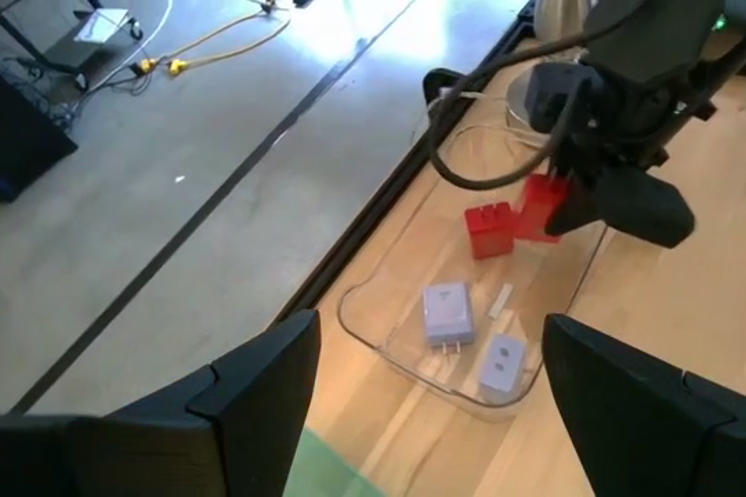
How far away along the pointing direction is the red block at pixel (489,218) from the gripper fingertips?
=> About 33.4 cm
Relative to my fingertips, how far to the side is the red block at pixel (489,218)?
=> 9.0 cm right
